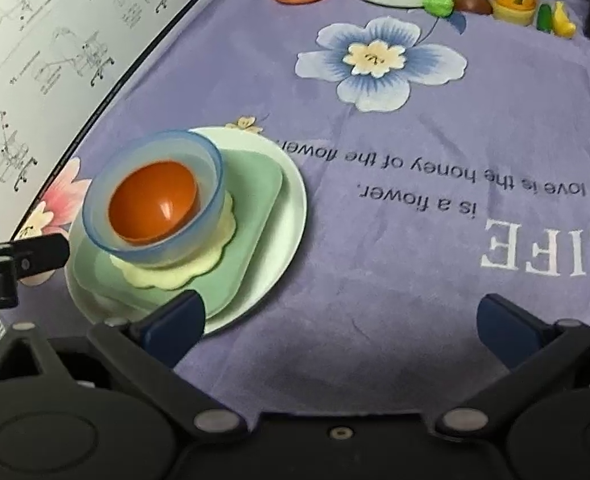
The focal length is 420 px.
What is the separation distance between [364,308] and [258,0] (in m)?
0.455

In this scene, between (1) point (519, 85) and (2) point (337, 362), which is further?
(1) point (519, 85)

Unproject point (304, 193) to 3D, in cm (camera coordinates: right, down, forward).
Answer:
(0.7, -3.1, 28.7)

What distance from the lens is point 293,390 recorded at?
0.237 meters

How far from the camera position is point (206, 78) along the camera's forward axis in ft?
1.385

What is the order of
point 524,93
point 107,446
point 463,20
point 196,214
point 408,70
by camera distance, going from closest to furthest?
point 107,446 < point 196,214 < point 524,93 < point 408,70 < point 463,20

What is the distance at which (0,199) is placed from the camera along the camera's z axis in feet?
1.268

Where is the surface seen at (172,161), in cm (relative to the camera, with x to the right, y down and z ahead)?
(-8.6, -5.2, 28.2)

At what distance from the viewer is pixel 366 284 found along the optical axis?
0.876ft

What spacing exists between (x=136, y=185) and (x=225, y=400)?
15.7 cm

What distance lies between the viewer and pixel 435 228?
0.925 feet

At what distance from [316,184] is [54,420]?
27.9 centimetres

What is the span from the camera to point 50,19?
1.264ft

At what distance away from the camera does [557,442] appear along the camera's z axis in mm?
47

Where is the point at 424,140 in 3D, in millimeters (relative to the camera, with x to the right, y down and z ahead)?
(105, -81, 327)

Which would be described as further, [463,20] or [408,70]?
[463,20]

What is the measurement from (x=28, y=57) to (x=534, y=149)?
0.529 m

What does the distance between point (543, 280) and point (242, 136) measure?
0.826 feet

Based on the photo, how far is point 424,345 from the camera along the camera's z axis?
9.39 inches

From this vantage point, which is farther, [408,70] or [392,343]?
[408,70]

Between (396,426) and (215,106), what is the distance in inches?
15.05

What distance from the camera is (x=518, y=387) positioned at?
0.063 m

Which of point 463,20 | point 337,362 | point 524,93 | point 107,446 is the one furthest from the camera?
point 463,20
